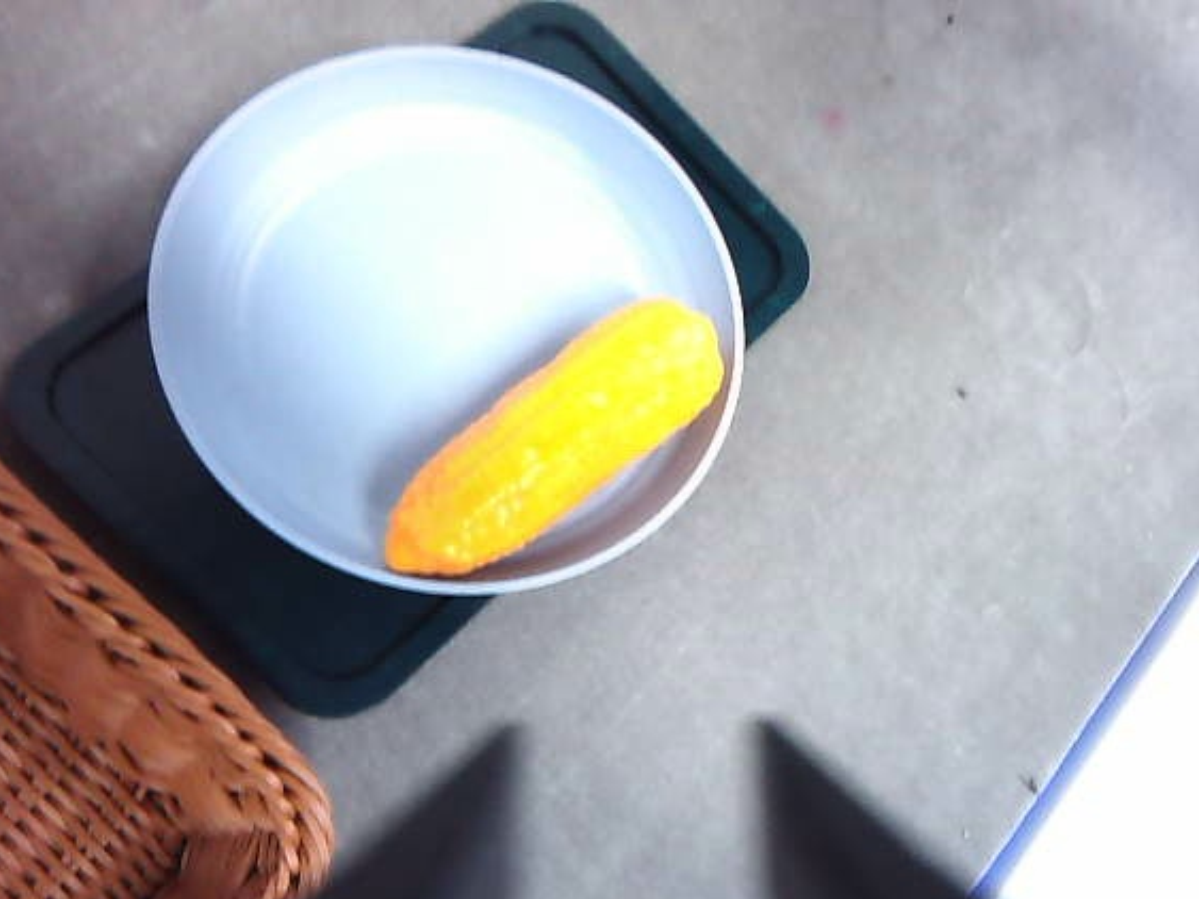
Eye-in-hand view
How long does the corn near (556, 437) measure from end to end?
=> About 13.7 cm.
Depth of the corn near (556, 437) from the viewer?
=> About 31.7 cm.
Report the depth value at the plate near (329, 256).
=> About 35.7 cm.
